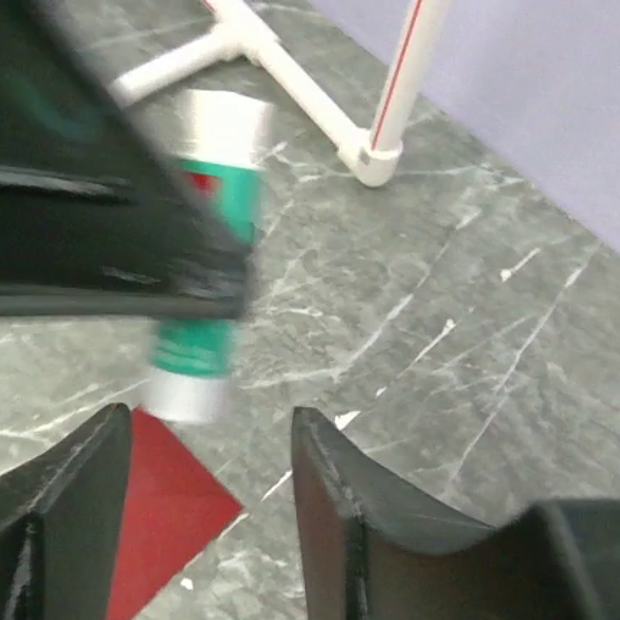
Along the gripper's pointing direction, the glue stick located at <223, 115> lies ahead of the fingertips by 3.7 centimeters.
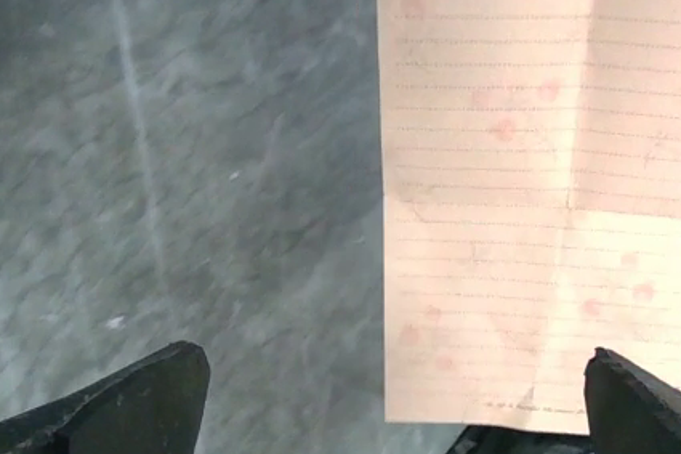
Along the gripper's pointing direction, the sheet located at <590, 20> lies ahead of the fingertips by 13.4 centimeters.
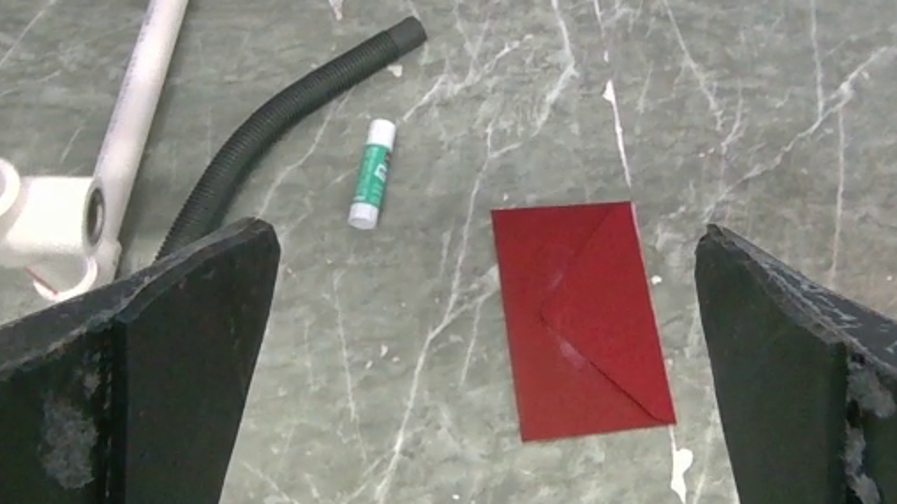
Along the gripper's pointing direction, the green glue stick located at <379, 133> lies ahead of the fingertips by 28.0 centimeters.
